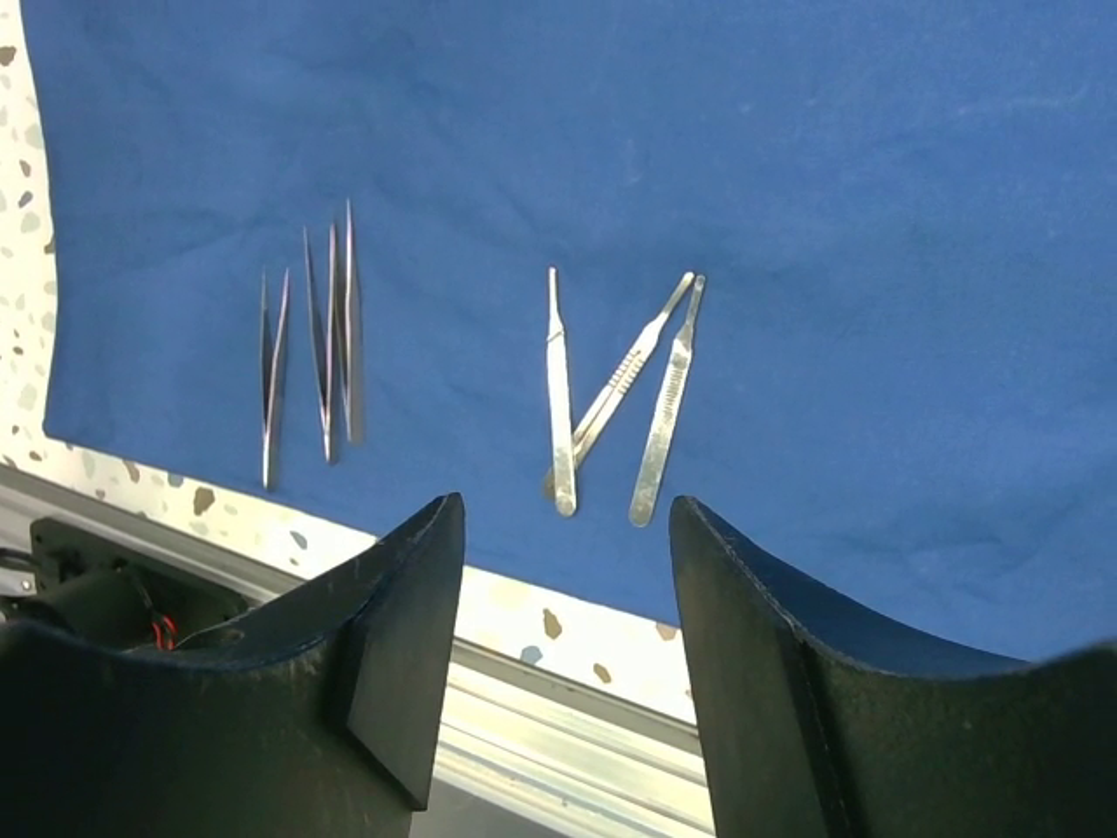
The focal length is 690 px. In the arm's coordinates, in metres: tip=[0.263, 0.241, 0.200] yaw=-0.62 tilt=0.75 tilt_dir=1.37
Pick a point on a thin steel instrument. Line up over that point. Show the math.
Thin steel instrument: at (665, 418)
Spot straight below the gripper: (710, 392)
Offset right in the picture ~ -0.021 m
Offset up in the picture ~ -0.012 m
Picture right, in the arm's axes = (cos(yaw), sin(yaw)) = (cos(-0.62), sin(-0.62)) = (0.814, -0.581)
Picture up, in the arm's axes = (-sin(yaw), cos(yaw)) = (0.581, 0.814)
Move = offset right * picture right + offset up * picture up = -0.021 * (0.814, -0.581) + (-0.012) * (0.581, 0.814) = (-0.024, 0.002) m
New position = tip + move = (0.263, 0.241) + (-0.024, 0.002) = (0.239, 0.243) m
Distance to move = sqrt((-0.024)**2 + 0.002**2) = 0.024 m
Lined up before the move (within 0.02 m)? 0.024 >= 0.02, so no
